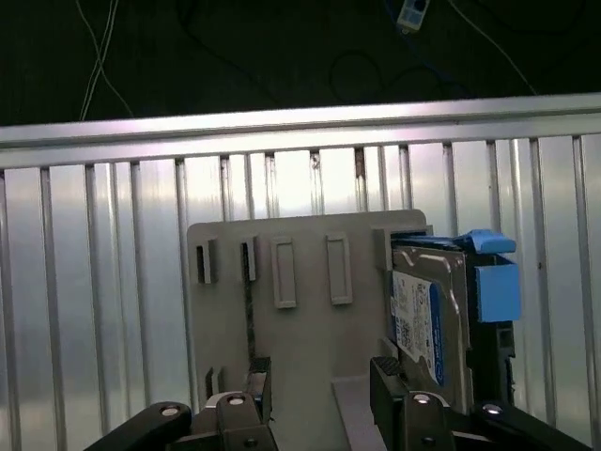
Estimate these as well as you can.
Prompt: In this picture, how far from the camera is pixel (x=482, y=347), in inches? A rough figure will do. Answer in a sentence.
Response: From the viewpoint of this photo, pixel (x=482, y=347) is 7 in away.

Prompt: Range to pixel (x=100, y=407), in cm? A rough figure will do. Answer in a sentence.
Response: Pixel (x=100, y=407) lies at roughly 32 cm from the camera.

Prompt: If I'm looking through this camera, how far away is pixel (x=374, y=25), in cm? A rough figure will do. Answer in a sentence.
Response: The camera sees pixel (x=374, y=25) at a depth of 115 cm.

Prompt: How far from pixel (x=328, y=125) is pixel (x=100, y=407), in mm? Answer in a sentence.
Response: Going straight from pixel (x=100, y=407) to pixel (x=328, y=125) covers 321 mm.

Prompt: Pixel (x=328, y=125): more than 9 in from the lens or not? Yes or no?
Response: yes

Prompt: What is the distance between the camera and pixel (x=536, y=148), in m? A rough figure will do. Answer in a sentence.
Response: Pixel (x=536, y=148) appears at a camera distance of 0.34 m.

